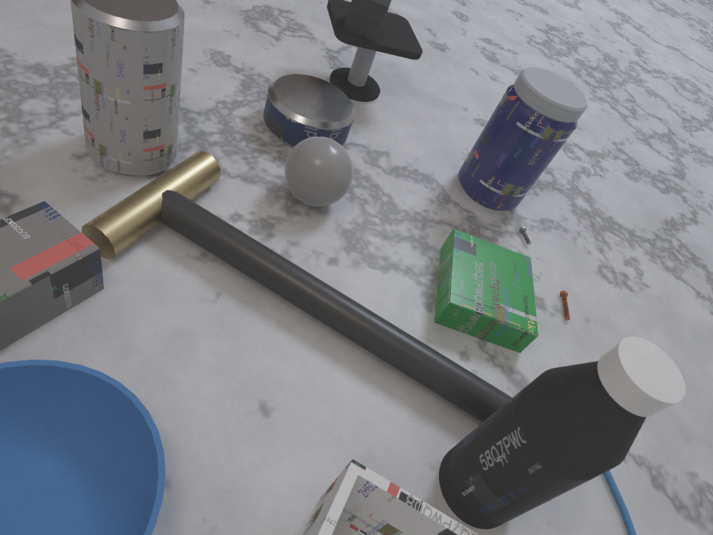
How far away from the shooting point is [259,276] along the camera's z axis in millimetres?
338

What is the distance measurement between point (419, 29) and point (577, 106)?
0.411m

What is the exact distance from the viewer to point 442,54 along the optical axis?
0.720 meters

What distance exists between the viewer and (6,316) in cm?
25.7

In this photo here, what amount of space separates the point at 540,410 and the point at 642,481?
7.46 inches

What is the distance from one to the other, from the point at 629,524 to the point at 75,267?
0.372 m

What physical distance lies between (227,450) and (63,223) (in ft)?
0.529

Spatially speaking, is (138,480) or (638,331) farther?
(638,331)

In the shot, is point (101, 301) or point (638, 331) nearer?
point (101, 301)

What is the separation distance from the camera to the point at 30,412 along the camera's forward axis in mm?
245

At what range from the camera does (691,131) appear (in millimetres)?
839

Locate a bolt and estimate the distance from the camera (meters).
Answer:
(565, 305), 0.437 meters

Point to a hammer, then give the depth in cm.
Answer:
[282, 279], 33.4 cm

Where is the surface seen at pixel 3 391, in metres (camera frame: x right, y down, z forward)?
(-0.169, 0.059, 0.238)

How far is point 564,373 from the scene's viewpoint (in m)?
0.227

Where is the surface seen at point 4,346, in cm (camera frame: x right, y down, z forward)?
(-19.2, 4.3, 27.0)

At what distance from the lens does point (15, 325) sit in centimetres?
26.7

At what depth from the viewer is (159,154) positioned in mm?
375

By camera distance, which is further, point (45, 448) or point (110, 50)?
point (110, 50)
